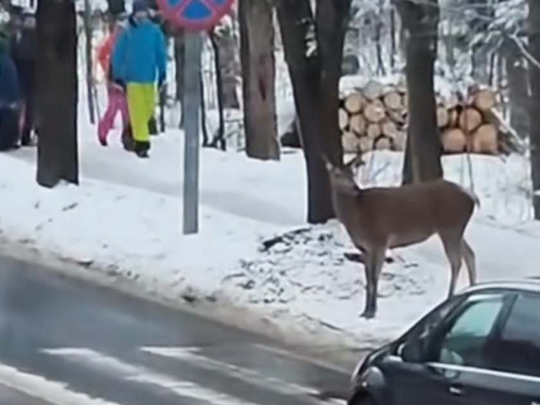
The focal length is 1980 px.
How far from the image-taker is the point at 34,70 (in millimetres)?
26141

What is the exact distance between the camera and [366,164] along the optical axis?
35573mm

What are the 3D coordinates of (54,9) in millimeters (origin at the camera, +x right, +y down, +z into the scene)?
(-2580, -2303, 23774)

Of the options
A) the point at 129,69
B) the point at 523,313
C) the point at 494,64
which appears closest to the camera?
the point at 523,313

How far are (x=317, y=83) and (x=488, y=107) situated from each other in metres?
16.5

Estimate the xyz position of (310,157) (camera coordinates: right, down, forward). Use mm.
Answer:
(443, -492, 21543)

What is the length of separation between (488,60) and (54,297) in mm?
21565

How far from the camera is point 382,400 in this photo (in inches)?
432

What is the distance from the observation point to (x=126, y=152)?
2686 cm

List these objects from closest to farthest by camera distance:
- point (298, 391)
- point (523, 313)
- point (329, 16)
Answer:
point (523, 313)
point (298, 391)
point (329, 16)

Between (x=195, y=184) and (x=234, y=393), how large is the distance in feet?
22.2

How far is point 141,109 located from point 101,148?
1.15 m

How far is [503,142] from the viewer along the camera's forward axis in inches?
1515

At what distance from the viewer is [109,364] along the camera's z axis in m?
15.2

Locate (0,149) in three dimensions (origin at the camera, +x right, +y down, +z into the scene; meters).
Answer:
(-3.57, -0.70, 26.32)

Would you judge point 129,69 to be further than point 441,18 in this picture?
No

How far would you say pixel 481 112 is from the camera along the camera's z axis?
37478 millimetres

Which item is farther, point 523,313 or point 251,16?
point 251,16

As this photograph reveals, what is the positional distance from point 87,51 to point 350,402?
140ft

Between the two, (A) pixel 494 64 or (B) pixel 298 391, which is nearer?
(B) pixel 298 391

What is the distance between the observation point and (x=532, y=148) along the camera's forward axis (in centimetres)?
3266

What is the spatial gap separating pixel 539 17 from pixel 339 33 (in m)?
9.25

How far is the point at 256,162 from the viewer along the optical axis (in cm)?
2658
